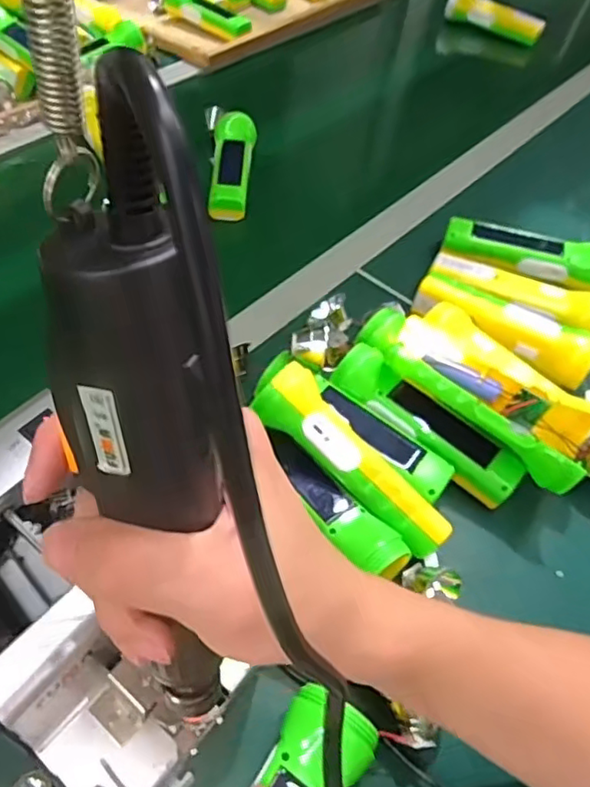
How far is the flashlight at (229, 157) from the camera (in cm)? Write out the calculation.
Endpoints: (232, 110), (232, 222)
Physical size ≈ 13.5 cm
Size in the image = 222 - 110 = 112 px
Focal length ≈ 600 px
Depth = focal length × physical size / size in the image = 600 × 13.5 / 112 = 72.3 cm
